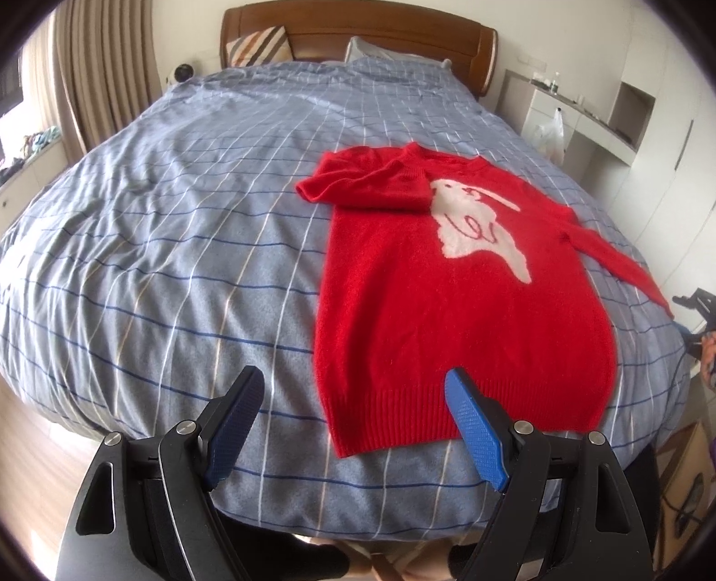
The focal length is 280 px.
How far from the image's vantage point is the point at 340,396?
19.1 centimetres

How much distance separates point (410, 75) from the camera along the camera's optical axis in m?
1.124

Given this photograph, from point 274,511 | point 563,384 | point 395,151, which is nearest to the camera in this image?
point 274,511

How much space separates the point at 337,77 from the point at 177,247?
1178 millimetres

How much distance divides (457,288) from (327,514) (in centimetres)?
22.2

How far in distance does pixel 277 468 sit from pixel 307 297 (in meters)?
0.139

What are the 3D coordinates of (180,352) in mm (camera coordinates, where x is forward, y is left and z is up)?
(190, 142, -49)

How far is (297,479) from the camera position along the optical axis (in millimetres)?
172

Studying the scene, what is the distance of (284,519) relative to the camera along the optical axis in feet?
0.525

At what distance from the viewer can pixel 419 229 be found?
29.3 cm

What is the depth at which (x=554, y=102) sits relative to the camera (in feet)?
3.638

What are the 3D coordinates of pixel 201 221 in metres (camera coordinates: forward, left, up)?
(0.276, 0.176, 0.079)

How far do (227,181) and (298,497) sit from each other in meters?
0.379

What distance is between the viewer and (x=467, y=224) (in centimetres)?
31.5

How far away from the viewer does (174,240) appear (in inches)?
10.13

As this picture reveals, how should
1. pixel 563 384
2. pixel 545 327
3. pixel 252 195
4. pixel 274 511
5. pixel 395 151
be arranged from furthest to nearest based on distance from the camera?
pixel 395 151 → pixel 252 195 → pixel 545 327 → pixel 563 384 → pixel 274 511

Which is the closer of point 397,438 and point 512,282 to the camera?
point 397,438

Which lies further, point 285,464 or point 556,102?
point 556,102

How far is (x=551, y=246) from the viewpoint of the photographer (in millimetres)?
323

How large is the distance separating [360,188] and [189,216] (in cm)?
20.4

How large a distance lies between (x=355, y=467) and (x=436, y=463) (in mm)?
65

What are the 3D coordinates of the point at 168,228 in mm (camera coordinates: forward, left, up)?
(271, 222, 74)

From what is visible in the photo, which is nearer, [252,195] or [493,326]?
[493,326]
